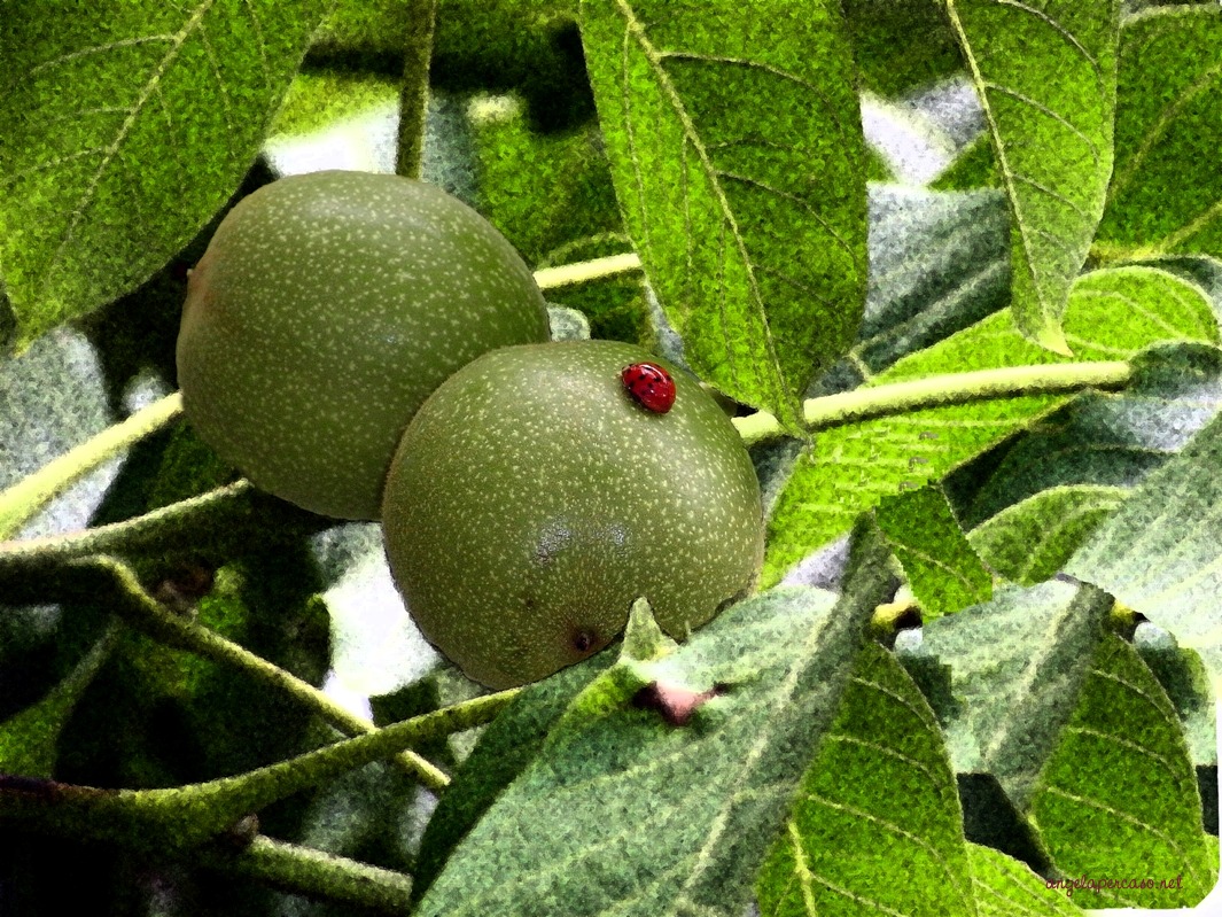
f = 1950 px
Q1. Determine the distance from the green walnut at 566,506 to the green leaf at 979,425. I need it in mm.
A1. 74 millimeters

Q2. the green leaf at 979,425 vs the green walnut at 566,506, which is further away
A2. the green leaf

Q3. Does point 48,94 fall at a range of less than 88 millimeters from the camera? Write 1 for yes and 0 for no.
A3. 0

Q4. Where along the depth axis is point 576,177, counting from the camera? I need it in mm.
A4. 295 millimeters

